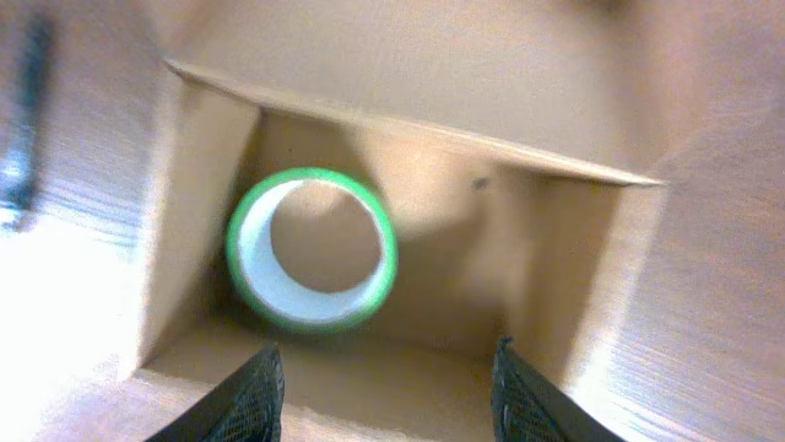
**Question:** Is the gripper lined up with the roll @ (312, 249) to within 3.3 centimeters? (yes/no)
**Answer:** No.

**Question:** If the hand keeps moving straight where it points, how far until the fingertips are level with the roll @ (312, 249)? Report lengths in cm. A rough figure will do. Digits only.
**Answer:** 16

